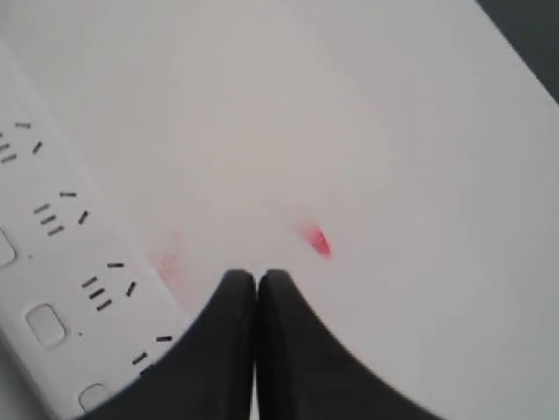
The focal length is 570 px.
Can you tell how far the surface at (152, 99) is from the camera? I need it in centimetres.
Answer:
Close to 35.2 centimetres.
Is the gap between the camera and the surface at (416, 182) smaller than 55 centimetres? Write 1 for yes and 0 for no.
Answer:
1
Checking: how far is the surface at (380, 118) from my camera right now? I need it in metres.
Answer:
The surface at (380, 118) sits about 0.429 metres away.
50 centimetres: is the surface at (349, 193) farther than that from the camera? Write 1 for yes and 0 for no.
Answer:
0
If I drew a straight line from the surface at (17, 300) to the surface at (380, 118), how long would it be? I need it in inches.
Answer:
They're about 11.2 inches apart.
